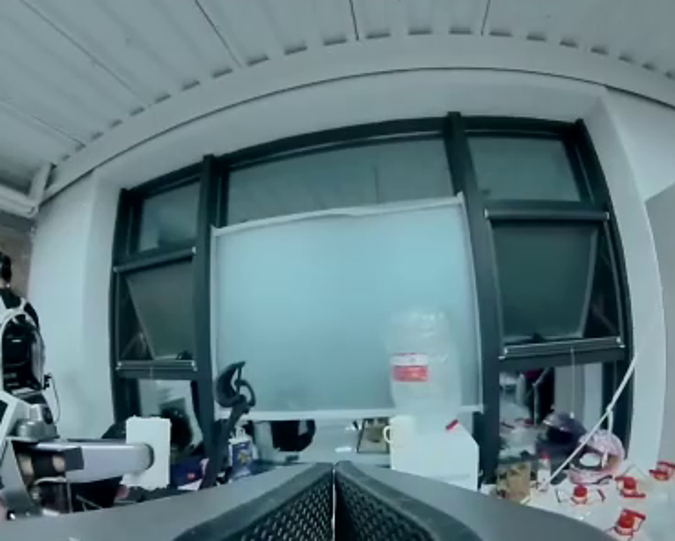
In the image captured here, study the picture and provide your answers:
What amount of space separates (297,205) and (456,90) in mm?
1192

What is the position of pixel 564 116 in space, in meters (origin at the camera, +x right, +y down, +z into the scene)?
(1.475, -1.103, 1.481)

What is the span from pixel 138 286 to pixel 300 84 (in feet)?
5.878

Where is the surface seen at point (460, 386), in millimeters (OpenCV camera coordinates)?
(443, 404, 881)

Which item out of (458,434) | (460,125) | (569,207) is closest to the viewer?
(458,434)

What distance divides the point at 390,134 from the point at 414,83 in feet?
1.241

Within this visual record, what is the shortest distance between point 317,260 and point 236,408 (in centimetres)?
94.5

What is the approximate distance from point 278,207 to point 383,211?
0.698 metres

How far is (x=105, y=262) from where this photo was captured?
5.972 ft

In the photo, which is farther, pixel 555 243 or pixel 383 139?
pixel 383 139

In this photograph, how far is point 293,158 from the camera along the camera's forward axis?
192.3 cm

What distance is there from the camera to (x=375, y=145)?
6.030ft

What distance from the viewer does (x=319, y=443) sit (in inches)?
61.68

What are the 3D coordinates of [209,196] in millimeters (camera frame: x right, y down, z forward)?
(-858, -521, 1809)

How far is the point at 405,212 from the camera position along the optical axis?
1612 millimetres

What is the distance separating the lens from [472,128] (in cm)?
166.8

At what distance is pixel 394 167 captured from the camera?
1784 millimetres

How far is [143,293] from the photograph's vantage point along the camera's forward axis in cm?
188.2

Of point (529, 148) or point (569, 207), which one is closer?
point (569, 207)

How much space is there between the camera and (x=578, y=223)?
4.539 ft

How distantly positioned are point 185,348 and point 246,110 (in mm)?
1626

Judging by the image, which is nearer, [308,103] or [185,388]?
[308,103]

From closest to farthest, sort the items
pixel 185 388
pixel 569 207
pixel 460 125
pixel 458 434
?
pixel 458 434 → pixel 569 207 → pixel 460 125 → pixel 185 388
